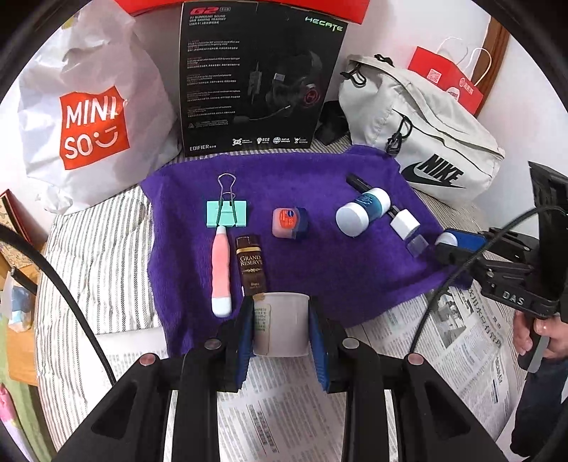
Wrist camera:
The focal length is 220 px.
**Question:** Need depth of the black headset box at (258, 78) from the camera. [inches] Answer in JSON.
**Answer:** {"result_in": 8.5}

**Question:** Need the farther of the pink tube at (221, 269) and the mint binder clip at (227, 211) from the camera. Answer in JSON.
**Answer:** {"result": "mint binder clip"}

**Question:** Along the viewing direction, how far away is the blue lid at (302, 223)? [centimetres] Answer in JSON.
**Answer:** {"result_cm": 21.4}

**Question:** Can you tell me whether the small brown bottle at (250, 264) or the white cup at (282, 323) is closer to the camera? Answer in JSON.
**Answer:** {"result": "white cup"}

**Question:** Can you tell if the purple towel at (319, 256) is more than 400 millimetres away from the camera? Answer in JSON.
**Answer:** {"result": false}

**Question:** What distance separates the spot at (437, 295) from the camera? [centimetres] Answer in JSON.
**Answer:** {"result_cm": 22.0}

